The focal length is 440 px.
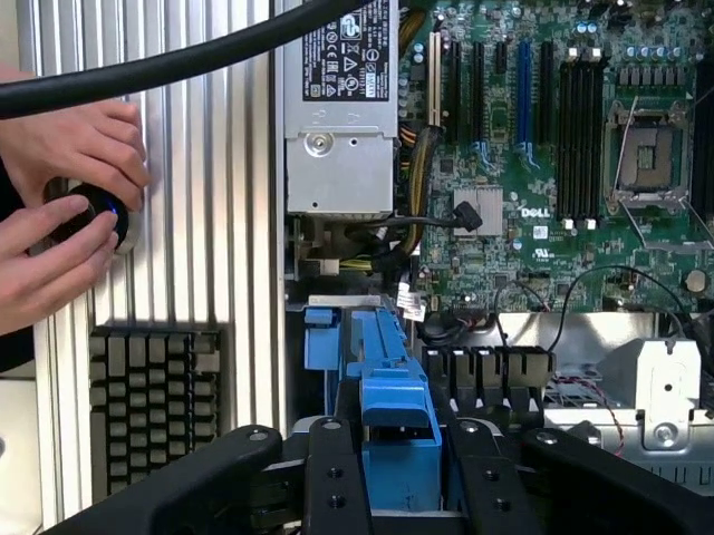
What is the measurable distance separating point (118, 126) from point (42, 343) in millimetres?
236

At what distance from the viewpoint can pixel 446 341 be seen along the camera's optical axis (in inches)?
15.76

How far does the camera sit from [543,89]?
1.279 ft

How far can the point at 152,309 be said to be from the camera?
438 millimetres

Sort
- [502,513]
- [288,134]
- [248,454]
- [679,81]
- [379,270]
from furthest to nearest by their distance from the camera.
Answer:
[679,81] → [379,270] → [288,134] → [248,454] → [502,513]

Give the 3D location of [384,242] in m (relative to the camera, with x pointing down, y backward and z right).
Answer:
(-0.028, -0.406, 0.026)

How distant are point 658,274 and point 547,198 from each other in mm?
129

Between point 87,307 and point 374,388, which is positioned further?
point 87,307

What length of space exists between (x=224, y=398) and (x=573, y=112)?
1.399 feet

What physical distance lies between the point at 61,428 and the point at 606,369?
0.524 metres

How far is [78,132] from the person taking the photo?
361 mm

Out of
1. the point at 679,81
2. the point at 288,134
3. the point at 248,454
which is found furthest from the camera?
the point at 679,81

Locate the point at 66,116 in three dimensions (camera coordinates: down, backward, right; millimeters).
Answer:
(-130, -360, -241)

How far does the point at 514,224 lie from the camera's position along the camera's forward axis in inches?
16.04

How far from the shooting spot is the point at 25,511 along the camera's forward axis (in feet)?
1.776

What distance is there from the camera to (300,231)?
0.290 metres

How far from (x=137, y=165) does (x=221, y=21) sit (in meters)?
0.159

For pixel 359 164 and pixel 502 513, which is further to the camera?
pixel 359 164

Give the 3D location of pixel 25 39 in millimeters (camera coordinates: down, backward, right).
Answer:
(-222, -414, -315)

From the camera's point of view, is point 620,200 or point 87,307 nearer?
point 620,200

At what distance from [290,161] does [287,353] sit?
0.389 ft

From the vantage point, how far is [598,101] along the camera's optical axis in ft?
1.296

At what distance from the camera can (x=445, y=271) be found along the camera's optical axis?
41.1 cm
